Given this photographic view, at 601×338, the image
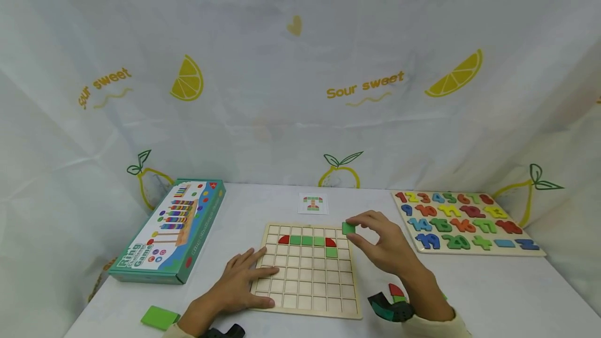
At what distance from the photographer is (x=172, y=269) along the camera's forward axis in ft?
1.469

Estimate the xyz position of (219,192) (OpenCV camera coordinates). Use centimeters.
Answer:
(-22.0, 7.7, 64.8)

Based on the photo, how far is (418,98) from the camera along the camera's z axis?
524 millimetres

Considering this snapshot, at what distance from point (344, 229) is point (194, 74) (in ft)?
1.541

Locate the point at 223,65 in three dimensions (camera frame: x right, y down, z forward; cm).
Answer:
(-15.2, -24.5, 46.9)

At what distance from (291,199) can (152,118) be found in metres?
0.444

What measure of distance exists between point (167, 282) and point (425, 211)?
2.167ft

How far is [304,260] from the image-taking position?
51.2 cm

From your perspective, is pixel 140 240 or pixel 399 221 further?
pixel 399 221

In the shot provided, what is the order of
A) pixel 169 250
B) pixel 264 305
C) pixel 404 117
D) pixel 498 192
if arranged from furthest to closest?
pixel 498 192
pixel 404 117
pixel 169 250
pixel 264 305

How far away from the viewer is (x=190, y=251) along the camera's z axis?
488 mm

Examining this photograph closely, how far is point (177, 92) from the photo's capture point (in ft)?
1.691

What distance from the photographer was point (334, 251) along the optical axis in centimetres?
52.5

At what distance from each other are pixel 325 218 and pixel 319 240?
0.263 ft

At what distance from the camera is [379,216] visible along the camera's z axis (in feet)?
1.293

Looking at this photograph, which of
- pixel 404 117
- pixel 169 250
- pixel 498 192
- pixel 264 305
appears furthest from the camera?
pixel 498 192

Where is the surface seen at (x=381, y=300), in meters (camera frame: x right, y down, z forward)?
(0.137, 0.231, 0.346)

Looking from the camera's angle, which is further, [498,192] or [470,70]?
[498,192]

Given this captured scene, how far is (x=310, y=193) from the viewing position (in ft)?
2.282

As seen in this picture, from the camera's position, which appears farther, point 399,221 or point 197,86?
point 399,221

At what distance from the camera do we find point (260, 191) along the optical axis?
70.2cm

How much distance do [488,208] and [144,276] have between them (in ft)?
2.887

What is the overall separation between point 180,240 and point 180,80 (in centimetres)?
40.2
